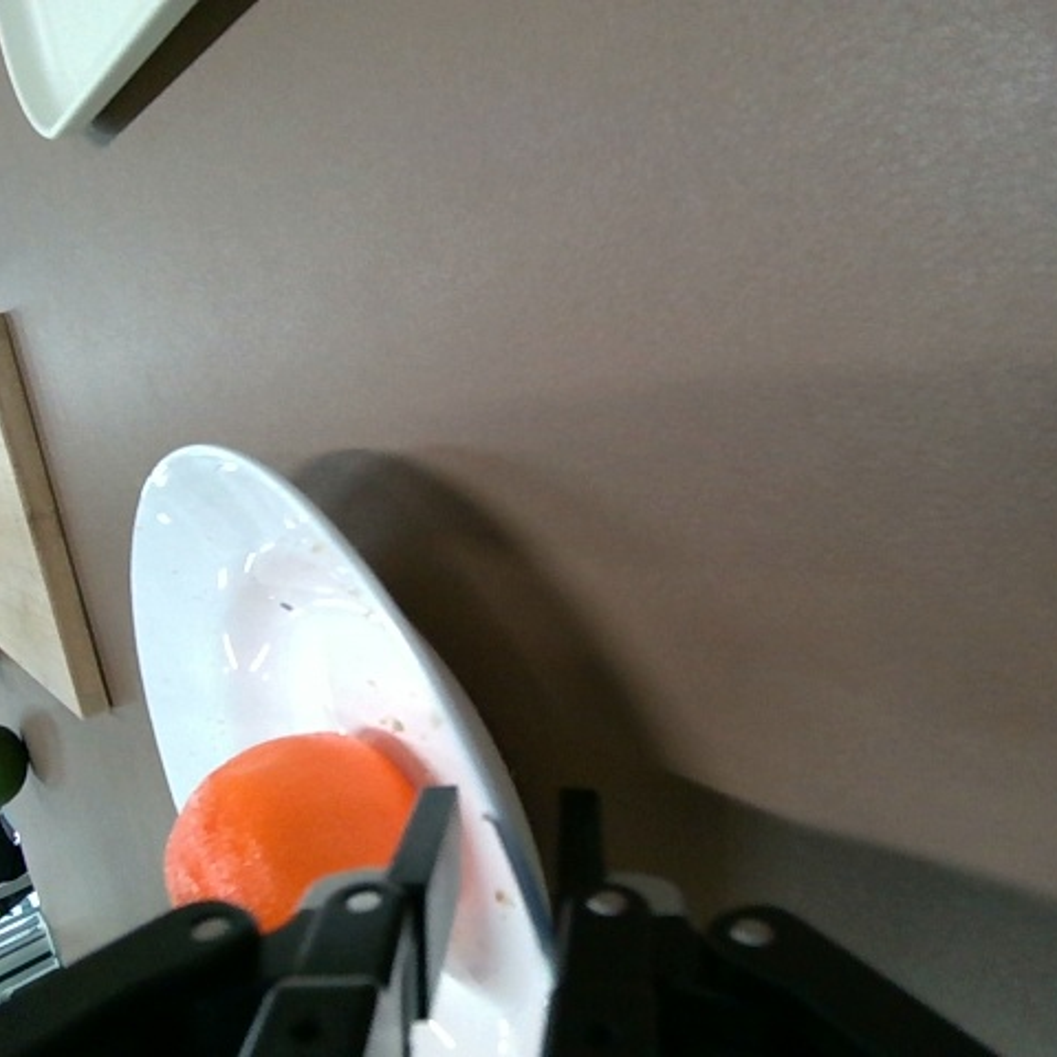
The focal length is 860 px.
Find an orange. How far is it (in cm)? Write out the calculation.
Position in the image: (302, 809)
Opposite edges: (167, 892), (393, 763)
Size in pixels = √((393 - 167)² + (892 - 763)²) = 260 px
Actual size ≈ 5.9 cm
Distance = focal length × actual size / size in pixels = 860 × 5.9 / 260 = 19.5 cm
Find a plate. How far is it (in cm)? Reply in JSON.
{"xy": [267, 633], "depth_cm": 25.5}
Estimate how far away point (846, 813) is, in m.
0.130
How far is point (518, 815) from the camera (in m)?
0.143
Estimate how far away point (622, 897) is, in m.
0.118
